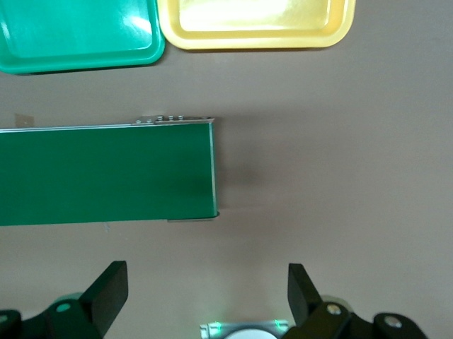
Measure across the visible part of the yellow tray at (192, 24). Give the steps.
True size ~ 26.2 cm
Edge pixels: (161, 24), (351, 24)
Apparent size = 351 - 161 = 190 px
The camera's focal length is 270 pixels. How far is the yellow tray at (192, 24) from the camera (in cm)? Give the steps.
Depth = focal length * true size / apparent size = 270 * 26.2 / 190 = 37.2 cm
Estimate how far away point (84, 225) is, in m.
0.511
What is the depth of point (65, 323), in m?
0.097
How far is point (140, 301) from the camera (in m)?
0.580
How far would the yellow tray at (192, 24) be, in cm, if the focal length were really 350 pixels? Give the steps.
Depth = focal length * true size / apparent size = 350 * 26.2 / 190 = 48.3 cm
